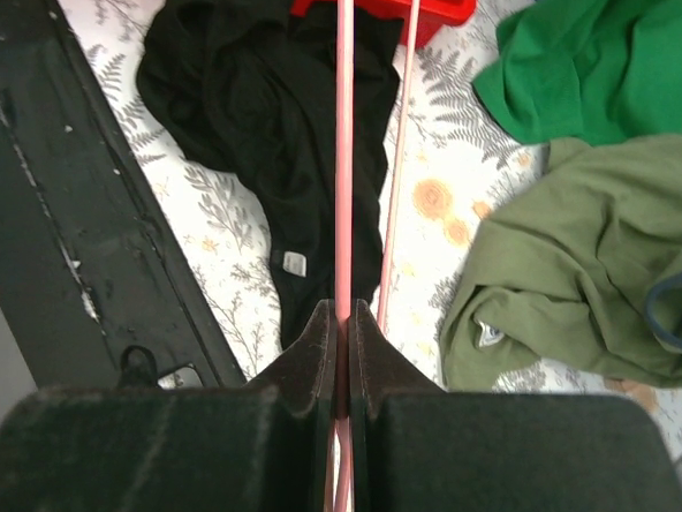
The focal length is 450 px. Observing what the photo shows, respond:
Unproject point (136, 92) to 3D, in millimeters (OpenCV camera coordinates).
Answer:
(-176, -140, 389)

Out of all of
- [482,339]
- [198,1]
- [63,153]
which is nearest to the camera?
[198,1]

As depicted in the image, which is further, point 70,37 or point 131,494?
point 70,37

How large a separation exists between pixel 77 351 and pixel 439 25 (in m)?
0.42

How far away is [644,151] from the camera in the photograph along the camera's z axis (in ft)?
1.47

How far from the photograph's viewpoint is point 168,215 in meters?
0.38

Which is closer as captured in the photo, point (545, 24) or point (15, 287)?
point (15, 287)

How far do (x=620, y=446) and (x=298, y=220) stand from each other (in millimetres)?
330

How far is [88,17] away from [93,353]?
284 millimetres

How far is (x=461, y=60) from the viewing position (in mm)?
483

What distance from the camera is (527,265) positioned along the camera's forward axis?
0.42m

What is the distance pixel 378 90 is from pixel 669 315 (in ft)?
1.06

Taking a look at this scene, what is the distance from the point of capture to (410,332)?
422mm

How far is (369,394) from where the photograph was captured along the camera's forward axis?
74 mm

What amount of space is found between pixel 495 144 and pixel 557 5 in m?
0.14

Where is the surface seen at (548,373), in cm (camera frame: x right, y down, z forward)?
(21.1, 11.9, 45.3)

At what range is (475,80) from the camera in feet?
1.55

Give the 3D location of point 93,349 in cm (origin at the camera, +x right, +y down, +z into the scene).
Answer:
(-19.2, 7.3, 35.4)

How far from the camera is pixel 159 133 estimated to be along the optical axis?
1.276 feet

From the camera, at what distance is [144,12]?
401 millimetres

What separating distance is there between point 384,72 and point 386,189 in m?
0.11

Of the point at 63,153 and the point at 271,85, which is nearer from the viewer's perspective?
the point at 271,85

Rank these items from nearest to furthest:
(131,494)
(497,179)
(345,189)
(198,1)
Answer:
(131,494) → (345,189) → (198,1) → (497,179)
